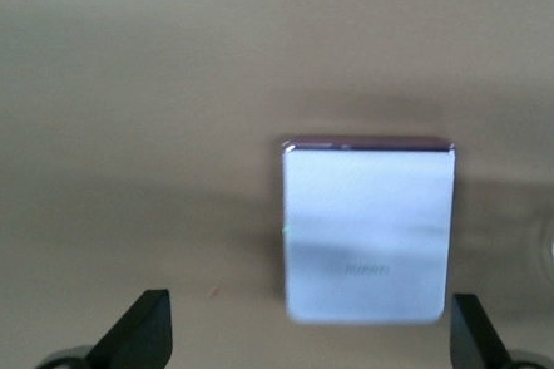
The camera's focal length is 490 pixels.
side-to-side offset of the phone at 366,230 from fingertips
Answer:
The arm's lateral step to align the jaws with the phone at 366,230 is 2.0 cm right.
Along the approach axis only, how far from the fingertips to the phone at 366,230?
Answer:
Along where the gripper points, the separation between its tips and the phone at 366,230 is 5.6 cm.
